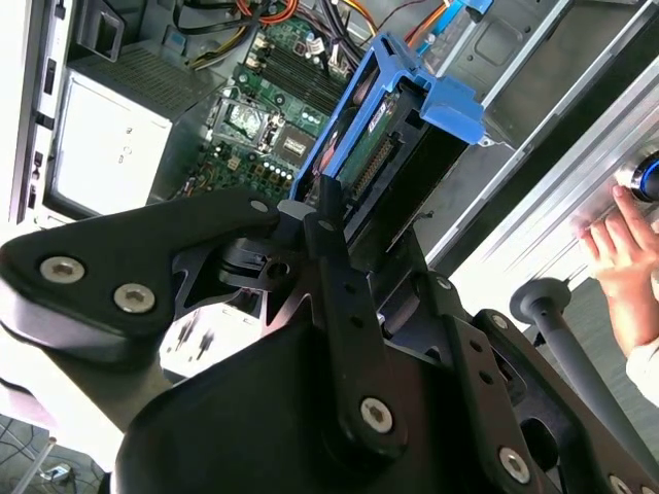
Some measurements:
The picture puts the spot at 499,63 at a depth of 41.0 centimetres.
Between the spot at 45,470 and the spot at 309,144, the one lying at greater depth is the spot at 45,470.
The depth of the spot at 590,327 minus the depth of the spot at 522,116 comes out to 146.6 centimetres.
The distance between the lens and the spot at 317,408 is 6.9 centimetres.
The camera is separated from the spot at 109,131 by 31.8 centimetres.
